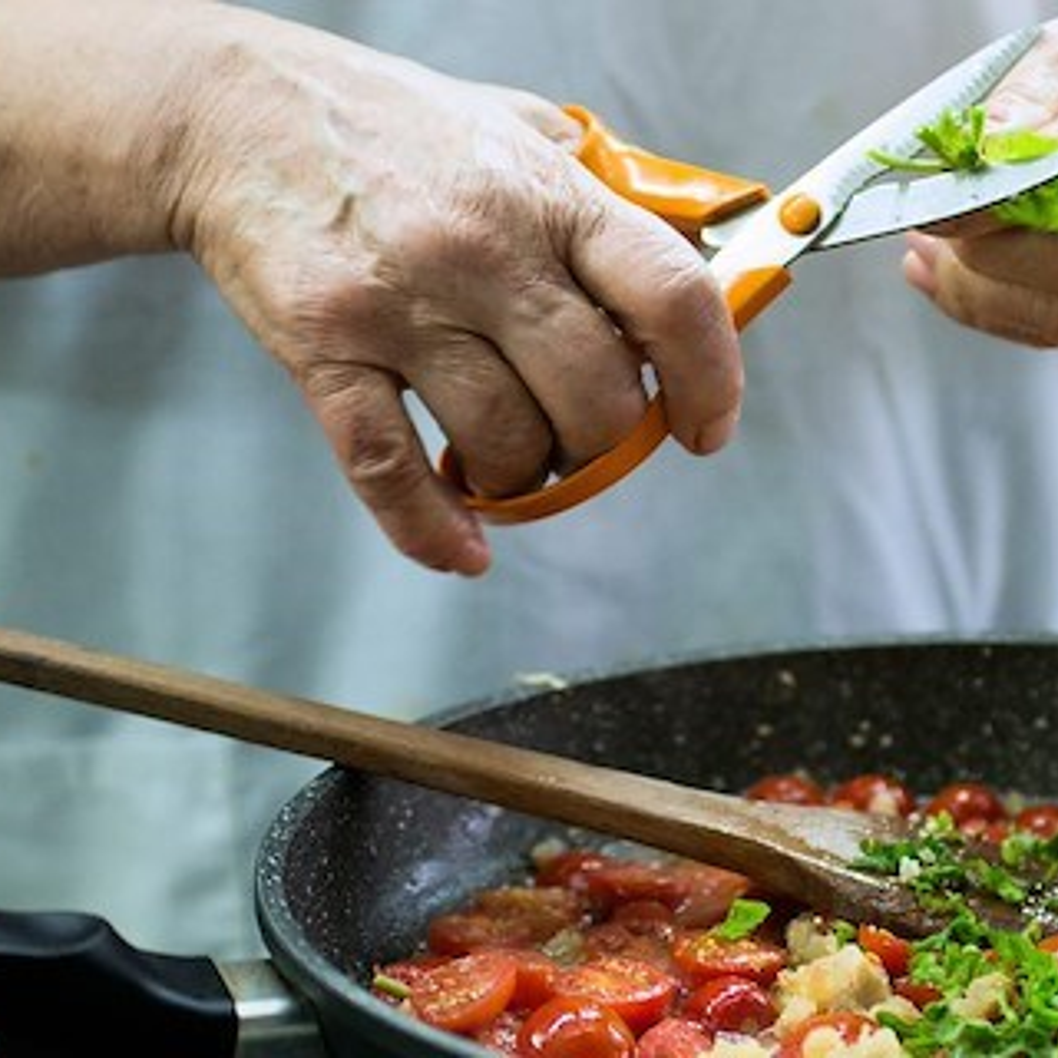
<question>Sanity check: how long is the scissor blade at [861, 160] really? Reply in plain English.</question>
<answer>107 mm end to end.</answer>
<question>how long the orange scissor handle at [682, 213] in real life
Reply in plain English.</question>
<answer>Somewhere around 105 mm.</answer>
<question>I'm curious how wide the scissors is. Reply in plain English.</question>
<answer>The scissors: about 70 mm.</answer>
<question>how long the scissors in real life
Reply in plain English.</question>
<answer>Somewhere around 193 mm.</answer>
<question>camera to the scissors distance pls
Reply in plain English.</question>
<answer>The camera is 994 mm from the scissors.</answer>
<question>How far is the scissor blade at [861, 160] away from the orange scissor handle at [682, 213]? Reply in plain English.</question>
<answer>It's about 55 mm.</answer>
<question>How far into the scene is the orange scissor handle at [682, 213], counting from the camera? Reply in plain English.</question>
<answer>I'd say 1022 mm.</answer>
